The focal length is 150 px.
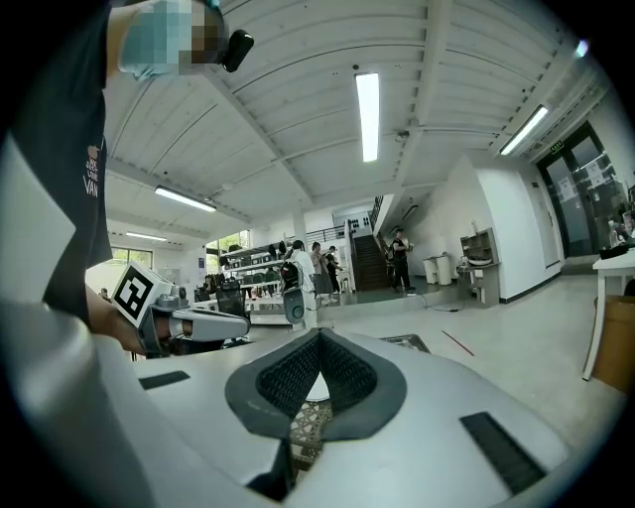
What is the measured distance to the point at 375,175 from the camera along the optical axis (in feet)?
9.377

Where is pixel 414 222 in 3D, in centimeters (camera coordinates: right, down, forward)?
(359.6, -123.4, 512.8)

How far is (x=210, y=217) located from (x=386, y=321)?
4.807m

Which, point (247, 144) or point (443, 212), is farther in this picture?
point (443, 212)

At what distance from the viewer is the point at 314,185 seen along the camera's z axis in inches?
118.87

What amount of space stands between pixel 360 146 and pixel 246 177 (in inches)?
79.93

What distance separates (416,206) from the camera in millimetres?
3885

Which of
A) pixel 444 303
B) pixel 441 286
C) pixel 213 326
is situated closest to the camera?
pixel 213 326

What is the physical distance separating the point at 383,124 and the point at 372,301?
10.871 feet

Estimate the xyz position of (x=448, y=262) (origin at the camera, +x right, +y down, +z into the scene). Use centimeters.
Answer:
(317.7, 18.8, 302.8)

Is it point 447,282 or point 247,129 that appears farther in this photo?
point 447,282

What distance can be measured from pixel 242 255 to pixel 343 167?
3.096 metres

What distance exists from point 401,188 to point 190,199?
13.866 feet

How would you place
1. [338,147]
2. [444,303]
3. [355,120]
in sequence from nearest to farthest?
1. [355,120]
2. [338,147]
3. [444,303]

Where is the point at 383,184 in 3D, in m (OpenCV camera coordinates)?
(1.456, -1.640, 3.121)

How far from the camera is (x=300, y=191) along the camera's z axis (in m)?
2.911

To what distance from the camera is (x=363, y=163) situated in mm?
2470

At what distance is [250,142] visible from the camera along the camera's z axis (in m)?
1.664

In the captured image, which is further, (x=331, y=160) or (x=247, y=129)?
(x=331, y=160)

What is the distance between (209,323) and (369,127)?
1.981 meters

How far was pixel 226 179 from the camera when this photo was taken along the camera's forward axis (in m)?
2.253

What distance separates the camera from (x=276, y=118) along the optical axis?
4.670 feet

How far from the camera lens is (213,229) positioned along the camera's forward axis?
410.7 centimetres
